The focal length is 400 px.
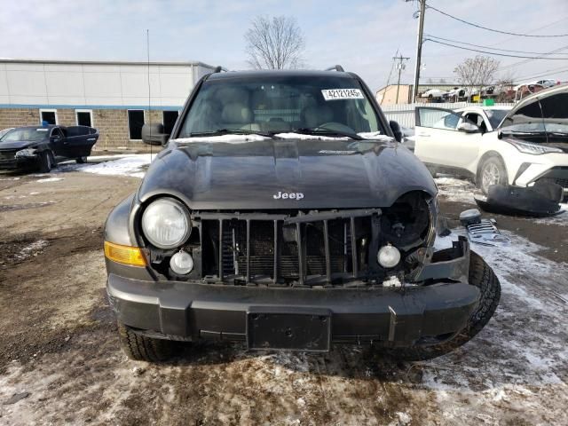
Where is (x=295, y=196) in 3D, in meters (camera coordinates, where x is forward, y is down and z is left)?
(2.04, -0.08, -0.06)

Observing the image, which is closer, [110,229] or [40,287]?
[110,229]

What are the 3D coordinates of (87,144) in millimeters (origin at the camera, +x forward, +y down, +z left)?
(15531, -2641, 7548)

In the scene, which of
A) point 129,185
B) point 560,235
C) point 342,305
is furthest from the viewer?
point 129,185

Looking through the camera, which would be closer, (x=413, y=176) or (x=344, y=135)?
(x=413, y=176)

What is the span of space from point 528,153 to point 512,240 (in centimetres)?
221

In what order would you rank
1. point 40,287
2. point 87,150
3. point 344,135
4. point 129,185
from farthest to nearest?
point 87,150, point 129,185, point 40,287, point 344,135

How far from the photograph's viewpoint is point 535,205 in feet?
20.1

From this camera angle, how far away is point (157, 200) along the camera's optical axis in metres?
2.09

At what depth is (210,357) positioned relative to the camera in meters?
2.63

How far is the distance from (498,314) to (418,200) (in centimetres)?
161

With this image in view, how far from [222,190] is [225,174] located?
17 cm

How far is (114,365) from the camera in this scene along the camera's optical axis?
8.40ft

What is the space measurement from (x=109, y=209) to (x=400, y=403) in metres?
6.46

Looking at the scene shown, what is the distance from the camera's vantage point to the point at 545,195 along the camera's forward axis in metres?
6.30

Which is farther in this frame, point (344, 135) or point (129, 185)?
point (129, 185)

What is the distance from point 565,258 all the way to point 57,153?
14.8 meters

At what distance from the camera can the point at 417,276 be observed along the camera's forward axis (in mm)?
2057

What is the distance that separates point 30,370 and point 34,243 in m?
3.29

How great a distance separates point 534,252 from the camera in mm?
4734

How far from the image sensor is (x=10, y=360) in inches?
103

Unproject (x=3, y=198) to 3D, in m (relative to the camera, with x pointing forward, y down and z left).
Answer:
(8.73, -0.32, 6.04)

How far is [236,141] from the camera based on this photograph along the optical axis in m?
2.89
